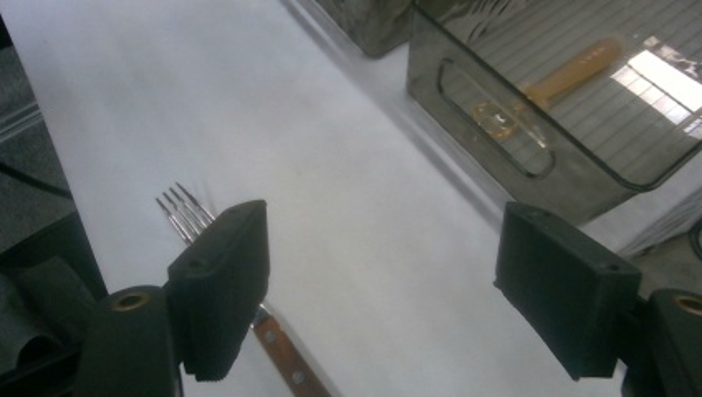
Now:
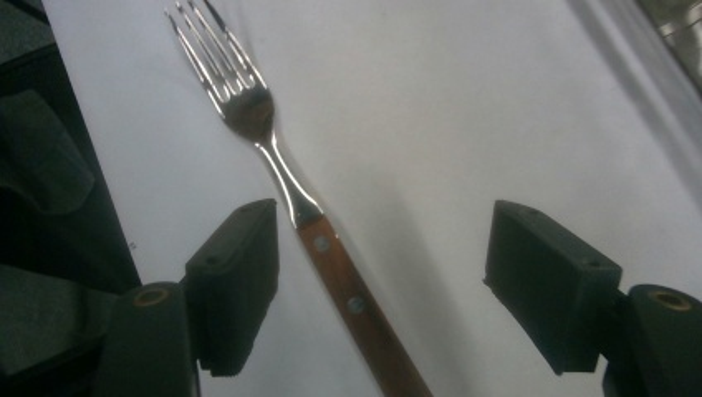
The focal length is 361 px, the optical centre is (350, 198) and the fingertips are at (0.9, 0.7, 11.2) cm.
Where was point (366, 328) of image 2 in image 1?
[307, 393]
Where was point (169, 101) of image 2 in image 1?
[161, 255]
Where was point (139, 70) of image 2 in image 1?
[141, 237]
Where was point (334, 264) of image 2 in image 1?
[281, 350]
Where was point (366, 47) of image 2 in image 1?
[290, 196]
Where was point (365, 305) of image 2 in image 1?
[304, 376]
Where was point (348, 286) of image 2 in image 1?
[292, 365]
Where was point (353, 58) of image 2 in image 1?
[282, 205]
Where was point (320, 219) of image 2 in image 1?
[268, 318]
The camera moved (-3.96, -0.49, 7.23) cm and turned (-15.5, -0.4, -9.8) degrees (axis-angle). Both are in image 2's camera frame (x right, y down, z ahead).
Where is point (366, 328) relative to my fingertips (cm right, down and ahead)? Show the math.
Match in image 1: (307, 393)
Lens distortion: small
With the camera's turn undone = (307, 393) rotated by (15.5, 0.4, 9.8) degrees = (292, 272)
Disparity in x = 292 - 366 = -74 px
Pixels from centre = 292 - 350 = -58 px
Depth = (focal length × move right - pixels from centre × move ahead) / disparity = (361 × (-3.96) - (-58) × 7.23) / (-74) = (-1429.56 - (-419.34)) / (-74) = -1010.22 / (-74) = 13.7 cm
Right of the camera = (x - centre x) × depth / focal length = (366 - 350) × 13.7 / 361 = 0.6 cm
Down from the camera = (y - centre y) × depth / focal length = (328 - 198) × 13.7 / 361 = 4.9 cm
Offset = (right, down, depth) - fingertips = (0.6, 4.9, 13.7) - (0.9, 0.7, 11.2) = (-0.3, 4.2, 2.5) cm
If I closed now, would that point be between the fingertips? no
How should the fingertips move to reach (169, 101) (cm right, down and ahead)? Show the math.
Match in image 1: (161, 255)
Lens distortion: small, but the shift is too small to rely on once the turn is undone
Estimated depth ≈ 16.0 cm
Right of the camera = (x - centre x) × depth / focal length = (169 - 350) × 16.0 / 361 = -8.0 cm
Down from the camera = (y - centre y) × depth / focal length = (101 - 198) × 16.0 / 361 = -4.3 cm
Offset = (right, down, depth) - fingertips = (-8.0, -4.3, 16.0) - (0.9, 0.7, 11.2) = (-8.9, -5.0, 4.8) cm
If I closed now, would that point be between the fingertips? no
